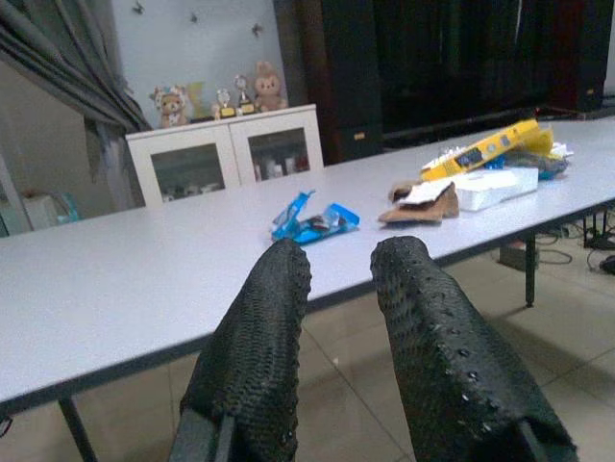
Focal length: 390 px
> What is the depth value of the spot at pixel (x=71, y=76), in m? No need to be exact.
Roughly 1.48 m.
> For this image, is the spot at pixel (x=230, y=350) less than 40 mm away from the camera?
No.
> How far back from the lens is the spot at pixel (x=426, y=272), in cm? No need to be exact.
Roughly 8 cm.
